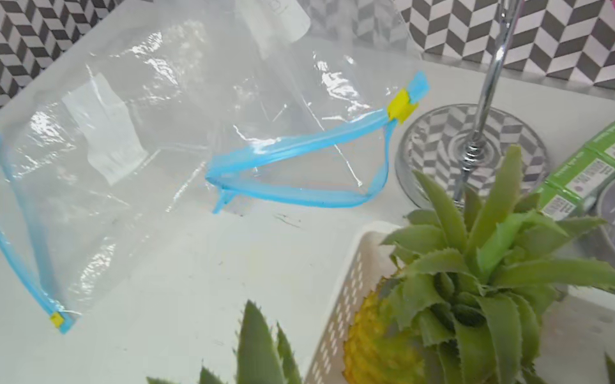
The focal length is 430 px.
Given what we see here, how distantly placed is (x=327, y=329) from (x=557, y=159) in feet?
1.007

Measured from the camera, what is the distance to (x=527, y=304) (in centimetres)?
20.7

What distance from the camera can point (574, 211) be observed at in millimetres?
381

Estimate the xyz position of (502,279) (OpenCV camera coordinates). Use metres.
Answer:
(0.081, 0.035, 0.205)

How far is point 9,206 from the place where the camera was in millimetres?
464

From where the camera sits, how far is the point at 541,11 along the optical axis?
52.5 centimetres

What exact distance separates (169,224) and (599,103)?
1.563ft

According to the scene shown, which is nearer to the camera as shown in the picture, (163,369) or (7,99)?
(163,369)

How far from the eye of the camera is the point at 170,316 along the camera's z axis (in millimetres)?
391

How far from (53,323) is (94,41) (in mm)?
489

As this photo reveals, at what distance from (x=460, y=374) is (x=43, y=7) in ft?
2.548

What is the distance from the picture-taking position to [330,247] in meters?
0.430

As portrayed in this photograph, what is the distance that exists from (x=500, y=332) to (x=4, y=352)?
41.6 centimetres

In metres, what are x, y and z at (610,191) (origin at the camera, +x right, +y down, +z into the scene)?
(0.235, -0.002, 0.394)

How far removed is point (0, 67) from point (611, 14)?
81.1 cm

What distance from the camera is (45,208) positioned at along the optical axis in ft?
1.513

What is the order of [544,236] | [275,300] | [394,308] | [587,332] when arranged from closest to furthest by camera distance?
[544,236]
[394,308]
[587,332]
[275,300]

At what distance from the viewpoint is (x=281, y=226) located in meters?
0.444

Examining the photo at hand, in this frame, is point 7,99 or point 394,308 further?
point 7,99

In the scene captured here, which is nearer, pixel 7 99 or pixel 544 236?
pixel 544 236

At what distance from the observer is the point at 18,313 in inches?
15.40

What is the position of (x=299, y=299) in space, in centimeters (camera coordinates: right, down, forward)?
(-1.0, 9.1, 39.9)

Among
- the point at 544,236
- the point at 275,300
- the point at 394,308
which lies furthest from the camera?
the point at 275,300
